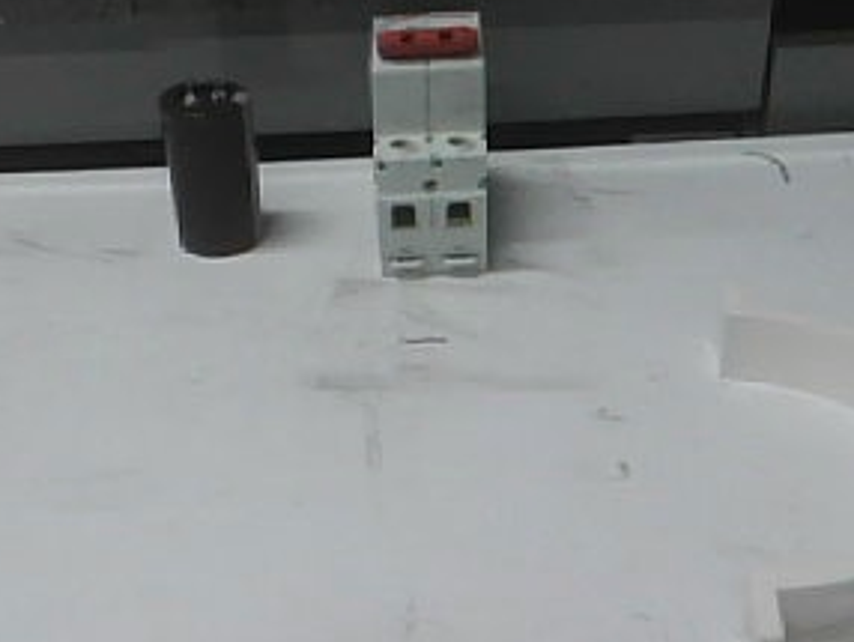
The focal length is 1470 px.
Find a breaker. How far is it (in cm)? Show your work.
Position in the image: (425, 55)
Edge pixels: (373, 146), (484, 142)
Apparent size = √((484 - 373)² + (146 - 142)²) = 111 px
True size ≈ 3.4 cm
Depth = focal length · true size / apparent size = 1470 · 3.4 / 111 = 45.0 cm
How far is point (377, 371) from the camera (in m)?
0.439
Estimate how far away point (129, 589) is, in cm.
36.5
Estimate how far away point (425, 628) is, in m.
0.347
